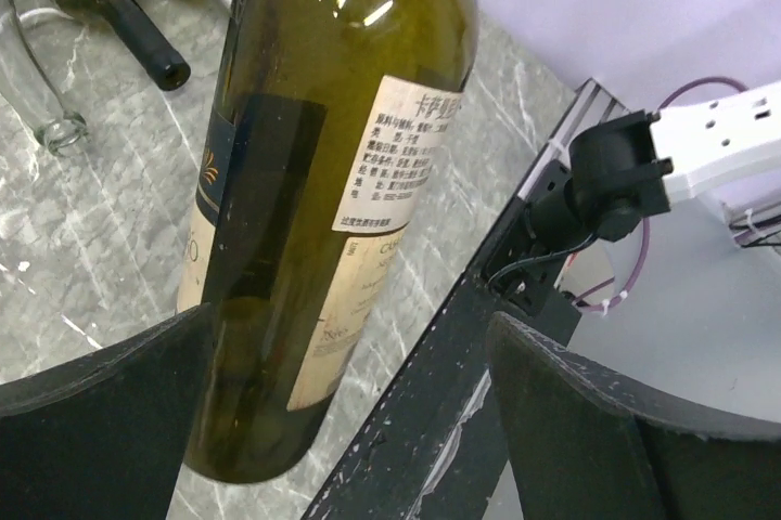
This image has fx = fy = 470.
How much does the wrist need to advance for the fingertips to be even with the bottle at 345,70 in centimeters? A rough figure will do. 3
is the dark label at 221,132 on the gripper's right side no
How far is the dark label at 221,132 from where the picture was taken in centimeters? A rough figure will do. 13
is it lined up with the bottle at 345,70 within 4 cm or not no
